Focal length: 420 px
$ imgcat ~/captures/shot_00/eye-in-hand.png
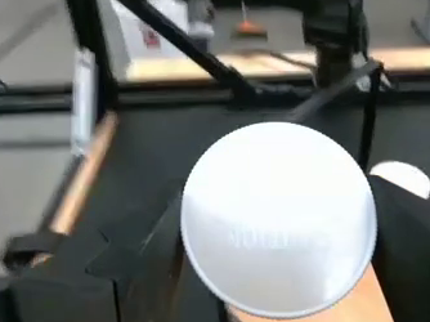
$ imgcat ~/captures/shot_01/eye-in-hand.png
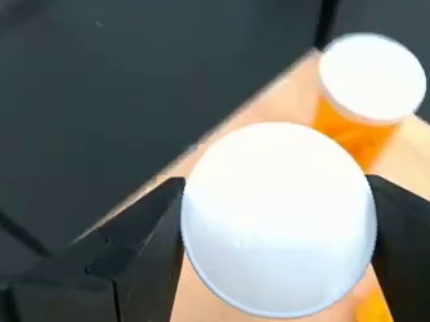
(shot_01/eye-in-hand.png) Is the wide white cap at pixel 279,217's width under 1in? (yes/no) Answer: No
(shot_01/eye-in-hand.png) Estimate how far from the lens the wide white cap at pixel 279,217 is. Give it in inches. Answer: Around 3.6in.
